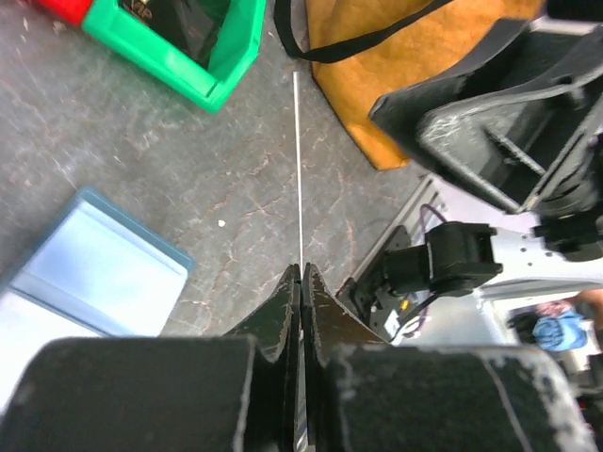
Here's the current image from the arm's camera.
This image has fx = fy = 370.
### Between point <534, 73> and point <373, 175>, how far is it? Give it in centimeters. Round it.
40 cm.

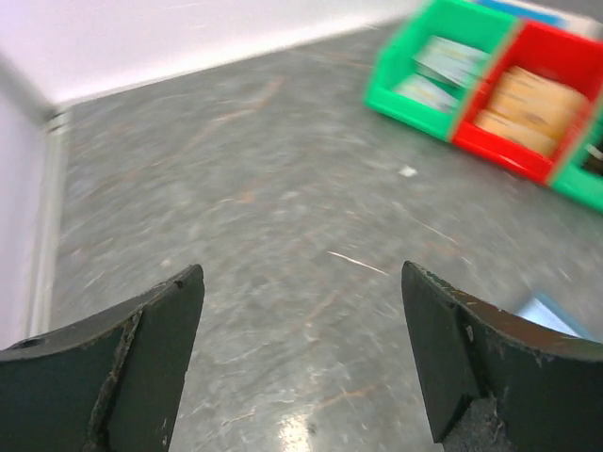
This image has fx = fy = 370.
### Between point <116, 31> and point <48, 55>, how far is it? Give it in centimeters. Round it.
11 cm.

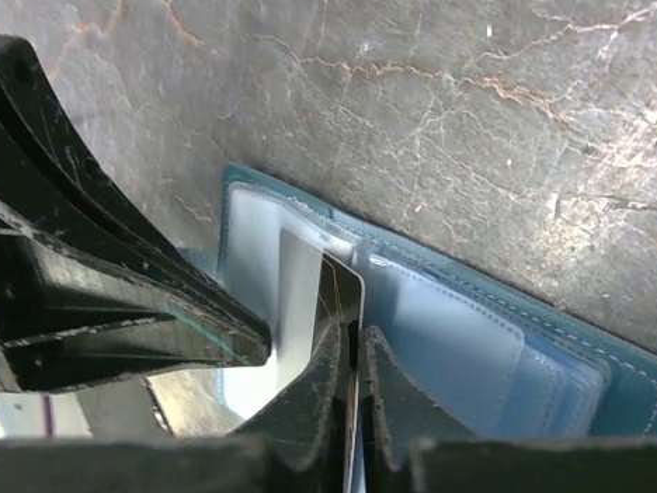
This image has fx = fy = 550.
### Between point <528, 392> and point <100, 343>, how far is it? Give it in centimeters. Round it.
14 cm.

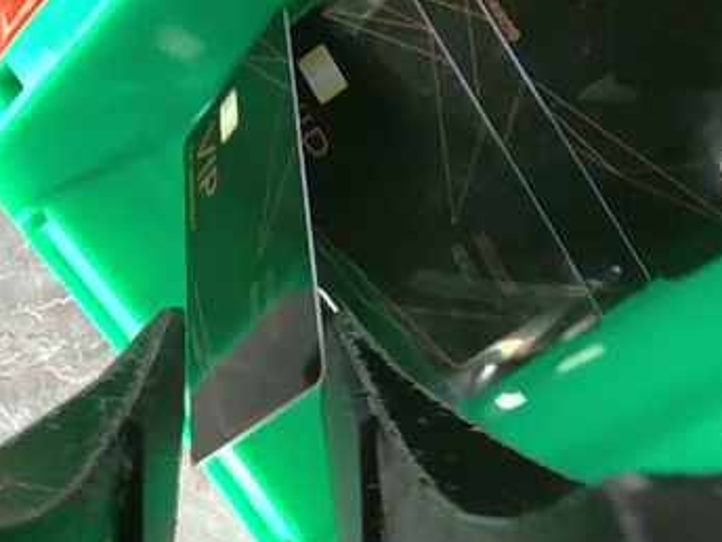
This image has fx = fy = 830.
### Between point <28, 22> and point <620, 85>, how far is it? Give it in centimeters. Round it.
11 cm.

